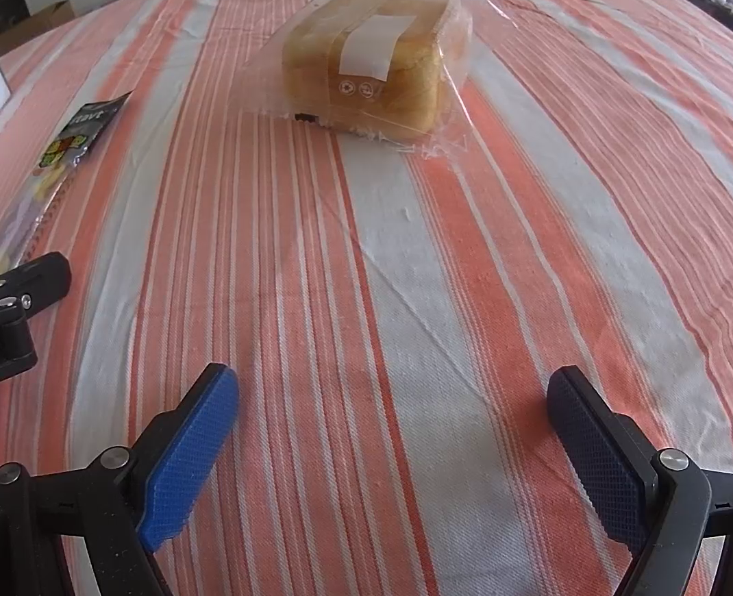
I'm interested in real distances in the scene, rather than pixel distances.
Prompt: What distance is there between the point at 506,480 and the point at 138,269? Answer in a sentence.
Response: They're about 5.7 inches apart.

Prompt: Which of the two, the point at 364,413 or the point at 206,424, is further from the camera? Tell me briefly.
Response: Farther: the point at 364,413

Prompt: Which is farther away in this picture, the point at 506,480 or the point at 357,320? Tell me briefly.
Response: the point at 357,320

